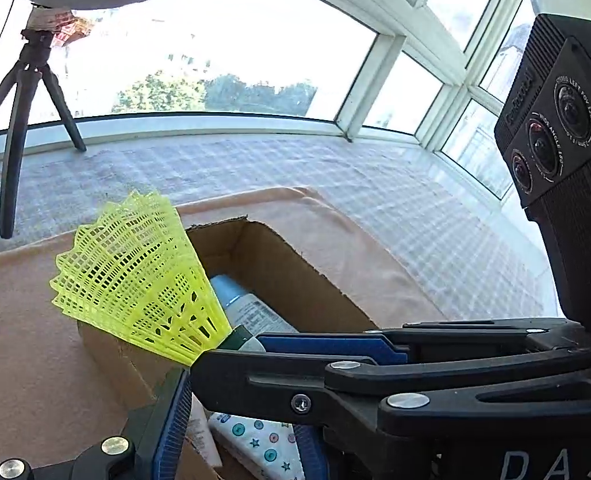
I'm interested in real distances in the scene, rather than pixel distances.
**Kindly provide the distance between point 121,57 and point 411,273. Use a full sentence.**
From point 121,57 to point 411,273 it is 53.3 centimeters.

**please estimate depth for point 283,117
Use a full sentence.**
Measured from the camera, point 283,117 is 78.0 centimeters away.

**From the camera, how far is point 6,372? Use a full sentence.**
Measured from the camera, point 6,372 is 16.5 centimeters away.

**Tell me how far into the scene point 81,103 sits, measured from the camera. Use a full sentence.**
The range from the camera to point 81,103 is 41.7 centimeters.

